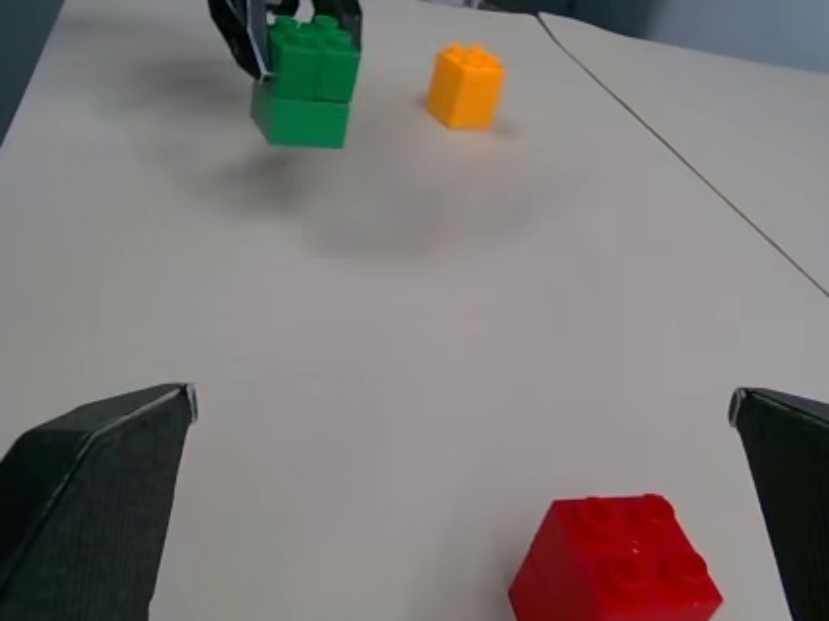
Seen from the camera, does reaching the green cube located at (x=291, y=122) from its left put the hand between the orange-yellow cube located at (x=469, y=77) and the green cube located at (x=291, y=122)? no
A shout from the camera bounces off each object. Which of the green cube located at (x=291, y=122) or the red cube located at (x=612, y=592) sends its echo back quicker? the red cube
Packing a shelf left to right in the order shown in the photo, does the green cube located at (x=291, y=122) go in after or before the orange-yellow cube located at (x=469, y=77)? before
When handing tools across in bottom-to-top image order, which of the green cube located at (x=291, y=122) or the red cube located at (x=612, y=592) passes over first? the red cube
